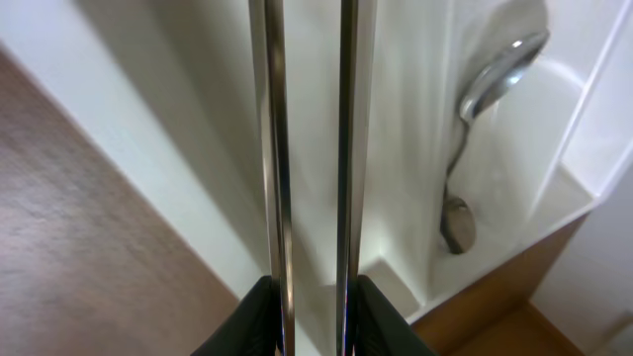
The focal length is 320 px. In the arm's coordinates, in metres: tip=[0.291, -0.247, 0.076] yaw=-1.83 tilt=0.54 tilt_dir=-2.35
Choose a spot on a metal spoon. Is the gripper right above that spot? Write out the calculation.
Metal spoon: pixel (501, 73)
Going straight down, the gripper lands at: (235, 148)
Offset right in the image ≈ 0.155 m
Offset up in the image ≈ 0.014 m
Image right, in the arm's axes = (cos(yaw), sin(yaw)) = (cos(-1.83), sin(-1.83)) = (-0.256, -0.967)
Image up, in the arm's axes = (-sin(yaw), cos(yaw)) = (0.967, -0.256)
Move = offset right × image right + offset up × image up = 0.155 × (-0.256, -0.967) + 0.014 × (0.967, -0.256) = (-0.026, -0.153) m
Target = tip + move = (0.291, -0.247) + (-0.026, -0.153) = (0.265, -0.400) m
Length of the move = √((-0.026)² + (-0.153)²) = 0.155 m
Lined up (within 0.02 m)? 0.155 ≥ 0.02, so no
